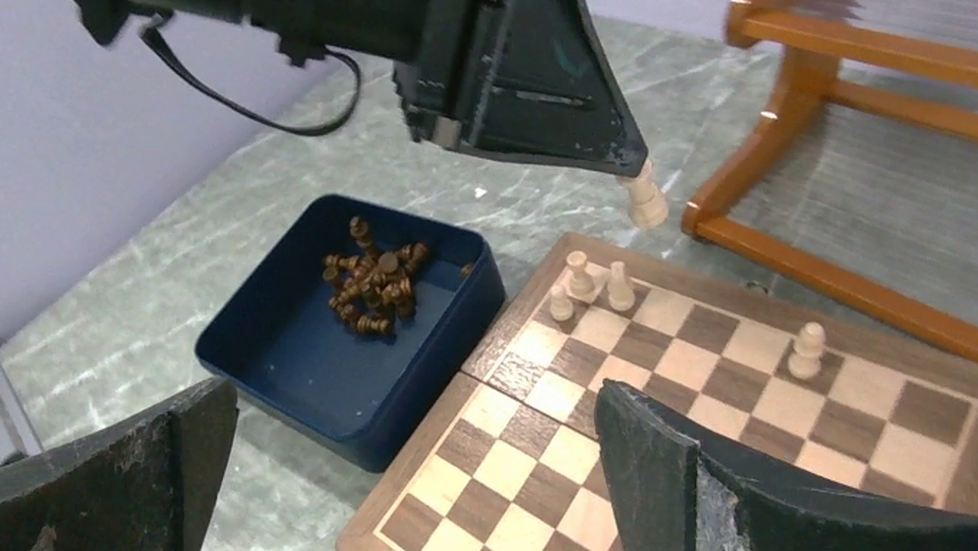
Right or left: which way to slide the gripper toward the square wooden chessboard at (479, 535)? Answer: right
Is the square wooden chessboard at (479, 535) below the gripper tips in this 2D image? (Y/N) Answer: Y
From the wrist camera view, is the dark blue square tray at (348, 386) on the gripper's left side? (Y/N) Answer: Y
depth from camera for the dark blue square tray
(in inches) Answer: 19.4
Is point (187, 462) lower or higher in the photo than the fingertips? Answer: lower
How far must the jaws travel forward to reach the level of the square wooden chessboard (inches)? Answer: 2.3
